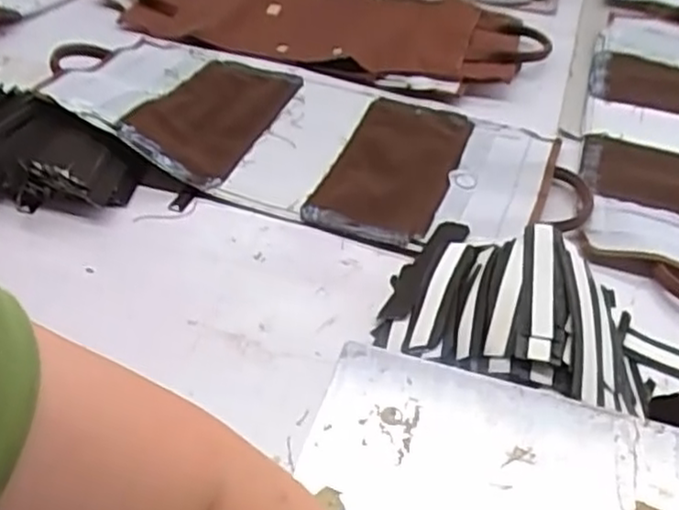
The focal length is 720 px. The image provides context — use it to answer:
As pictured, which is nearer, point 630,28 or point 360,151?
point 360,151

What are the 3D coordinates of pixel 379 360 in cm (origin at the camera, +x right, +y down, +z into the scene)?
(2.2, 5.9, 40.2)

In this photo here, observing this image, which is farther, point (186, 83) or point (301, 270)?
point (186, 83)

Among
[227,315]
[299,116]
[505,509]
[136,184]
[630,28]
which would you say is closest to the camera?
[505,509]

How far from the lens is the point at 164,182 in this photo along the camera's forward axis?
0.69m

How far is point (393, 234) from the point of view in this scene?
0.67 metres

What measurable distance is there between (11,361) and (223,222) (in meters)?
0.45

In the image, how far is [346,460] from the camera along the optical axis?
364 mm

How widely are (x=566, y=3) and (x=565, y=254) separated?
22.26 inches

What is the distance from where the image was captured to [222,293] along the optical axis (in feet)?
1.96

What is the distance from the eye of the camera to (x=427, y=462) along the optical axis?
1.207 feet

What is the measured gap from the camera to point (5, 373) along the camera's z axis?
225 millimetres

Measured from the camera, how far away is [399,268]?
25.30 inches

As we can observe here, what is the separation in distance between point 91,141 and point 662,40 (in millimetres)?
730

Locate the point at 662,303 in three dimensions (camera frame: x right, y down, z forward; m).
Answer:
(0.283, 0.042, 0.632)

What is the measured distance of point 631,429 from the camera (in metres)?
0.38

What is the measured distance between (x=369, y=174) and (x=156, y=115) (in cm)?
22.7

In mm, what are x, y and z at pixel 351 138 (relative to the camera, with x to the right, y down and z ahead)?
(13, -124, 764)

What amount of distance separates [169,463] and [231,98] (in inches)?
23.34

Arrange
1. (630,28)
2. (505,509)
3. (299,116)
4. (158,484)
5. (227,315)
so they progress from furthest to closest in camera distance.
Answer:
(630,28) > (299,116) > (227,315) > (505,509) > (158,484)

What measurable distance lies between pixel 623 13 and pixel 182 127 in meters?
0.60

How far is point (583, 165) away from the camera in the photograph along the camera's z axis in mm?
766

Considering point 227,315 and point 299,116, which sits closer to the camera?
point 227,315
